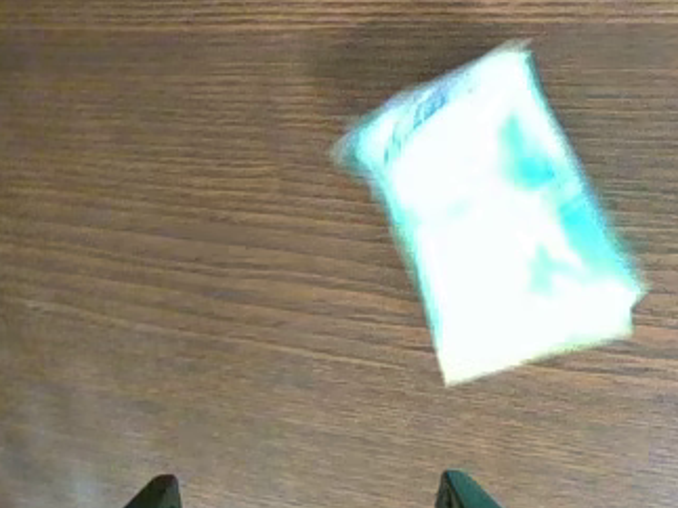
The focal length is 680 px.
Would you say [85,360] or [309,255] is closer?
[309,255]

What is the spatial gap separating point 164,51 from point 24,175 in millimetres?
73

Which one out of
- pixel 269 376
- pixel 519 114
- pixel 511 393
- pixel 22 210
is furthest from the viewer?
pixel 22 210

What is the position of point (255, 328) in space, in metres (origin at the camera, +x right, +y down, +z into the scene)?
(-0.029, 0.025, 0.231)

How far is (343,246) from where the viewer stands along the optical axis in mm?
220

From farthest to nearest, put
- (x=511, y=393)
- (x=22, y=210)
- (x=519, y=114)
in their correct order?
(x=22, y=210) > (x=511, y=393) > (x=519, y=114)

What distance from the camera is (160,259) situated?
0.239 m

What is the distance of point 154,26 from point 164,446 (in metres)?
0.148

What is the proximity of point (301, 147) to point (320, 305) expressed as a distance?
0.169 feet

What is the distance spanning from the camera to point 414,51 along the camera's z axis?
0.688 ft

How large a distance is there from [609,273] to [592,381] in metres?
0.046

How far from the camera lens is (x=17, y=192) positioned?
0.829ft

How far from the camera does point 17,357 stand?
0.258 meters

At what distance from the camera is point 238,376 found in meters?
0.234

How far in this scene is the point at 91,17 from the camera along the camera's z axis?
0.783 feet

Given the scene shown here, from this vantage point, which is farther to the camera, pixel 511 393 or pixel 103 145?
pixel 103 145

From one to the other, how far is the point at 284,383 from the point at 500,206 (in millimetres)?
99

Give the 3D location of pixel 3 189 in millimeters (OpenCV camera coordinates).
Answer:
(-128, -24, 254)

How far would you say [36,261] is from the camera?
0.829ft

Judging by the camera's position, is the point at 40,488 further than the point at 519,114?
Yes

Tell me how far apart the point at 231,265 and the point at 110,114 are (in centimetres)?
7.0

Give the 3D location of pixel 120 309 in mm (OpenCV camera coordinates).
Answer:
(-79, 20, 244)

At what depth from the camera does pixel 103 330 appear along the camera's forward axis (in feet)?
0.810
